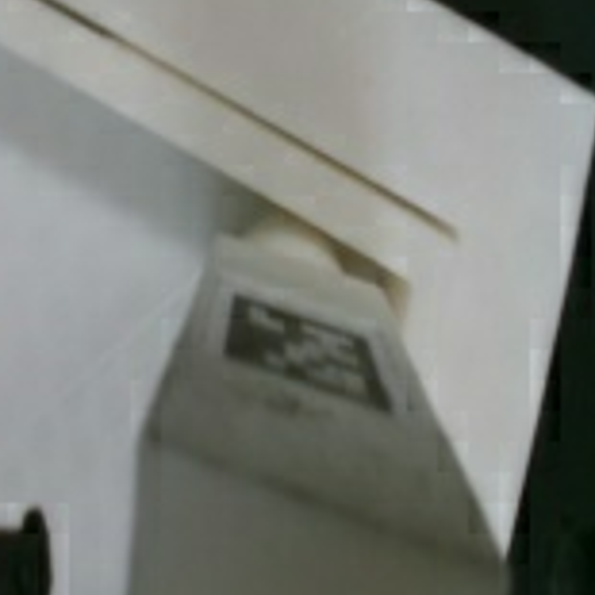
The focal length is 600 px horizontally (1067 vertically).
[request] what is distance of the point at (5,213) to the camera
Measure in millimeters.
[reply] Depth: 137mm.
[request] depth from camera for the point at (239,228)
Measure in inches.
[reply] Maybe 5.5in.
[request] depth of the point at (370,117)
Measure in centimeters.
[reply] Roughly 11.2cm.
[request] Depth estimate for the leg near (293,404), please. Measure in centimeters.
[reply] It's roughly 6.5cm from the lens.
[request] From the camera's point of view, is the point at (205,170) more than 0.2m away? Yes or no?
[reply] No.
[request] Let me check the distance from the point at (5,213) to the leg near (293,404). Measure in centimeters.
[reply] I'd say 10.0cm.
